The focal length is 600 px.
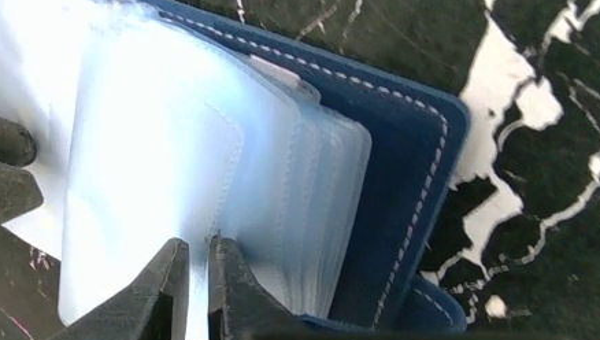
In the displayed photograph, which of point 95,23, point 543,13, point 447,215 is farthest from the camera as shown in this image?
point 95,23

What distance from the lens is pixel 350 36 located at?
0.12 metres

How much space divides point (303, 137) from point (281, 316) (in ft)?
0.14

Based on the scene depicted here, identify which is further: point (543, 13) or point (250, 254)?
point (250, 254)

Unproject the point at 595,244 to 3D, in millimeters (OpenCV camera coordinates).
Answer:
(52, 13, 113)

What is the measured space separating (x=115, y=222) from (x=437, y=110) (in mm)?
97

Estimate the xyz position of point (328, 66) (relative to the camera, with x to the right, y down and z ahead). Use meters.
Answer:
(0.005, -0.021, 0.123)

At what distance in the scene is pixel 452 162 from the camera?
0.12 m

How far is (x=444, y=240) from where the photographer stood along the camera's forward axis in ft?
0.42

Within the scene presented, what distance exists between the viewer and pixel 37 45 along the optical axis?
0.520 feet

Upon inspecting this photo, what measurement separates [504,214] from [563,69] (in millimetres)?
29

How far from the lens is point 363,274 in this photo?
136 millimetres

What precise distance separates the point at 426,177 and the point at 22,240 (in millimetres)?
161

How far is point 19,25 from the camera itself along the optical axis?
0.521 feet

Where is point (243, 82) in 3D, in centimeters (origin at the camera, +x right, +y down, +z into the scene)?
(-1.2, -1.9, 12.7)

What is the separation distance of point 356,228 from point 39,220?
4.62 inches

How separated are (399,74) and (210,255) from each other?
5.9cm

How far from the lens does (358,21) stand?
119 millimetres

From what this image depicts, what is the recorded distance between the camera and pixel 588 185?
0.361 feet

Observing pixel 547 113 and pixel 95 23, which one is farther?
pixel 95 23

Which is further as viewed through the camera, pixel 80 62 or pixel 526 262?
pixel 80 62

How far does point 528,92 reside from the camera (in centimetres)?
10.9

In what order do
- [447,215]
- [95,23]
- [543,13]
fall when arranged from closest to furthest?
[543,13], [447,215], [95,23]
